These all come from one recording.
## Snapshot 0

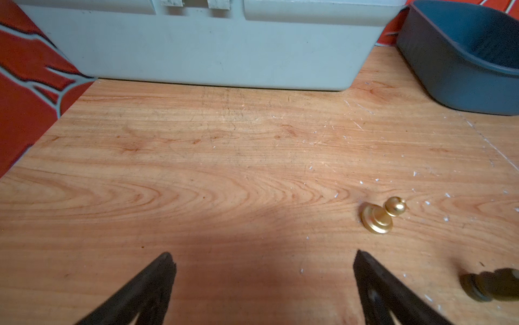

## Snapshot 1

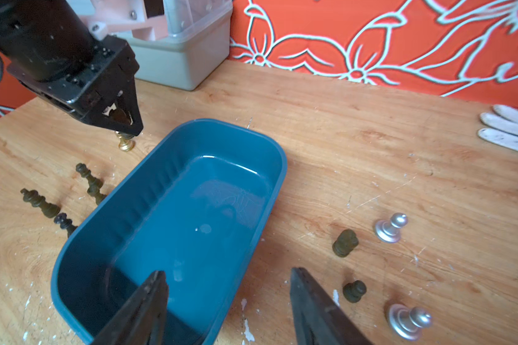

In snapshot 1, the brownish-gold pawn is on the right.
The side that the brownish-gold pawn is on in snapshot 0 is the right.
